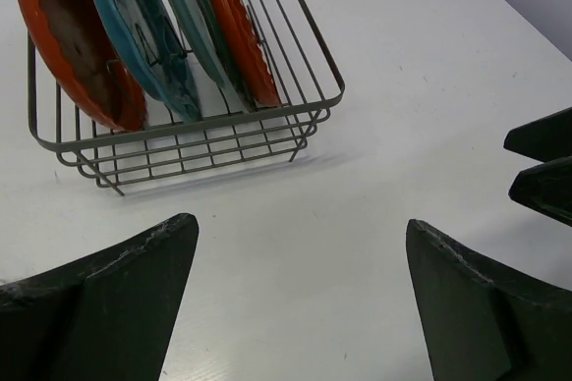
Viewed in portrait after an anticlockwise quarter-turn, does the dish rack @ 169,149 lie toward the top or bottom?
bottom
Would lifting the orange-red plate @ 64,25 straight up in the picture leave it on the right side of the image?
no
The dish rack @ 169,149 lands on which side, right or left, if the image is flipped side-to-side?
right
